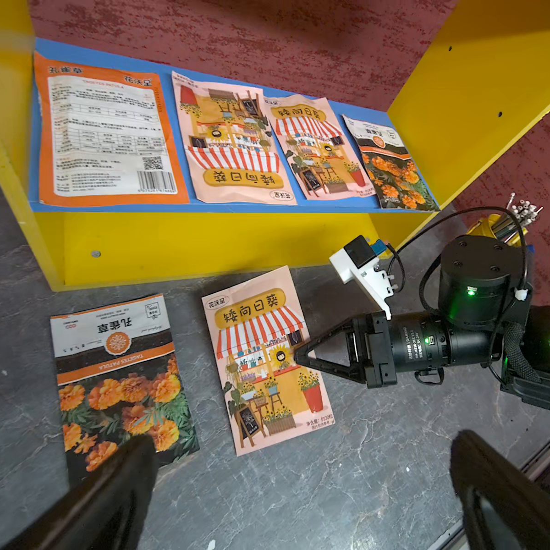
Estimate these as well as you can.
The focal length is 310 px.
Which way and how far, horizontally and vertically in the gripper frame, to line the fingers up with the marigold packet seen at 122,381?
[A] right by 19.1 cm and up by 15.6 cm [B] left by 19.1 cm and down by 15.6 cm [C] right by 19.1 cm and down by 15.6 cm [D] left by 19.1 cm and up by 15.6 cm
B
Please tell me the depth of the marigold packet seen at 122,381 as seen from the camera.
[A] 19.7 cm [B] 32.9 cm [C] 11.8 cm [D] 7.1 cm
B
